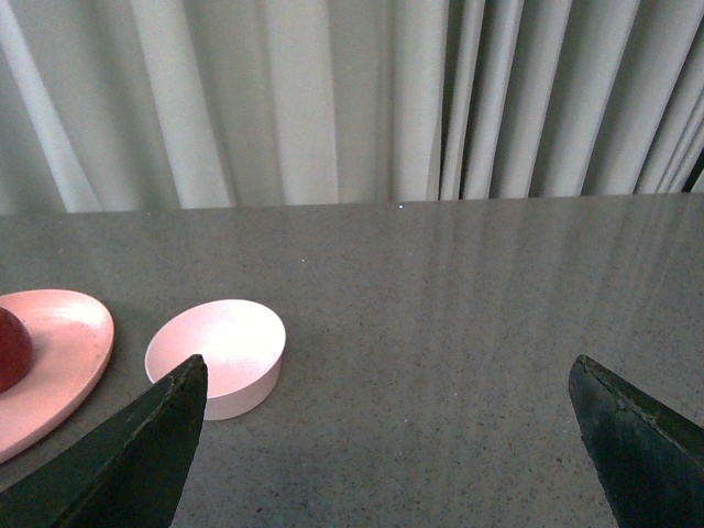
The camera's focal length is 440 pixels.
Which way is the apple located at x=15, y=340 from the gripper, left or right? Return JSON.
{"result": "left"}
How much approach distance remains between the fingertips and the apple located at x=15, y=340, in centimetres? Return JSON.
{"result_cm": 23.5}
